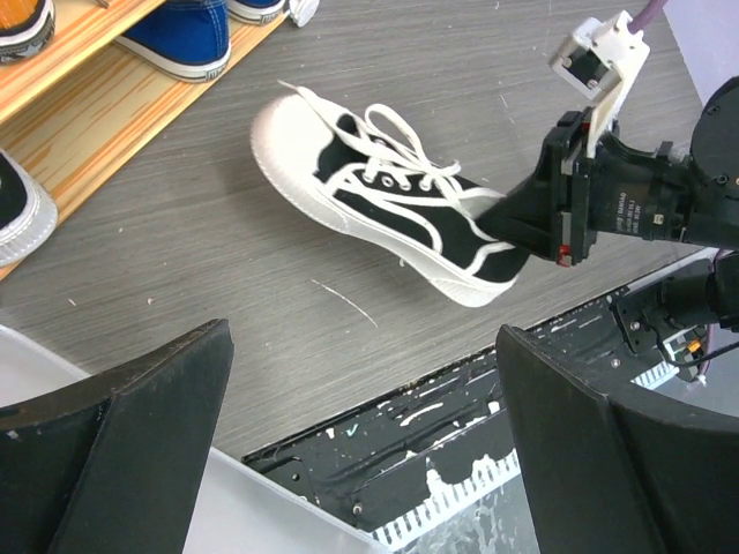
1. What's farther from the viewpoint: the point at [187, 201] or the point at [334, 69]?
The point at [334, 69]
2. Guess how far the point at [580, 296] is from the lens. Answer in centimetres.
Approx. 54.3 cm
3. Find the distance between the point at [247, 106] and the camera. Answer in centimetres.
Approx. 43.9 cm
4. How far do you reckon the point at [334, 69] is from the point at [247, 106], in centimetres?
Approx. 10.7 cm
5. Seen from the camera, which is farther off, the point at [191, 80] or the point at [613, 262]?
The point at [613, 262]
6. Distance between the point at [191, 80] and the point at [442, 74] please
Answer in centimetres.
Approx. 28.5 cm
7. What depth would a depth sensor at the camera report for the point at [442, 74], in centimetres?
Approx. 53.0 cm
